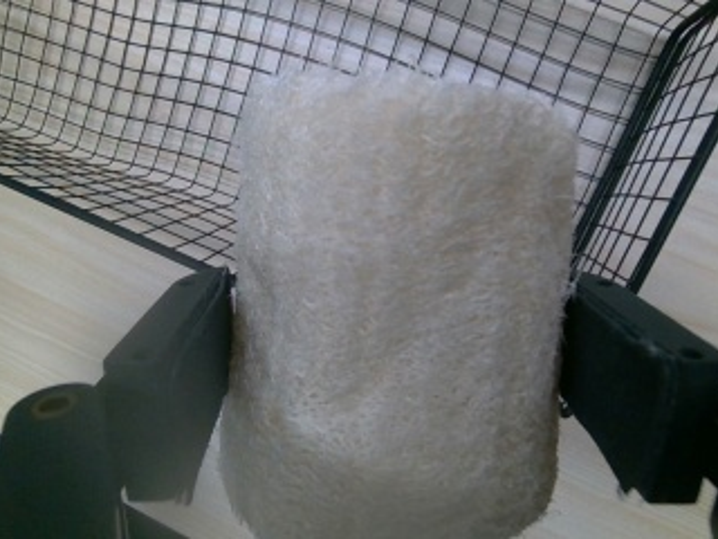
Relative to the camera, is the spot at (178, 55) nearer than the spot at (548, 28)? Answer yes or no.
Answer:
No
Tell me the distance between the camera and the spot at (418, 472). Report lengths in millimetres.
Answer:
69
Find the basket and give the pixel.
Answer:
(95, 135)
